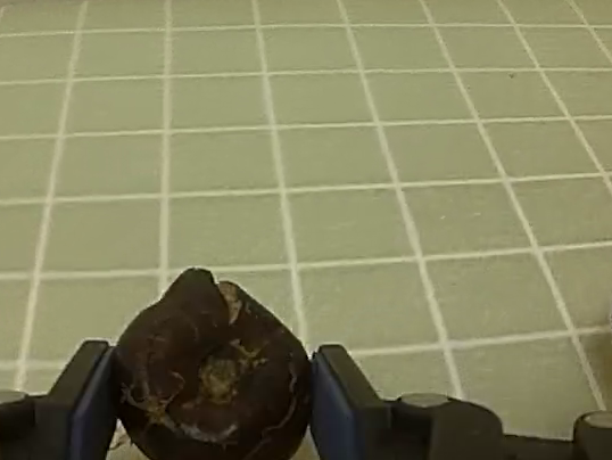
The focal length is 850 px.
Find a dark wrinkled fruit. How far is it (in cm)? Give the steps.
Pixel: (215, 394)
Endpoints: (135, 317), (288, 457)
Size in pixels = sqrt((288 - 135)**2 + (457 - 317)**2) = 207 px
Real size ~ 3.7 cm
Distance = focal length * real size / size in pixels = 850 * 3.7 / 207 = 15.2 cm
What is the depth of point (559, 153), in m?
0.287
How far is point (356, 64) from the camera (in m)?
0.334
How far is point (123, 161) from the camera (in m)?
0.289
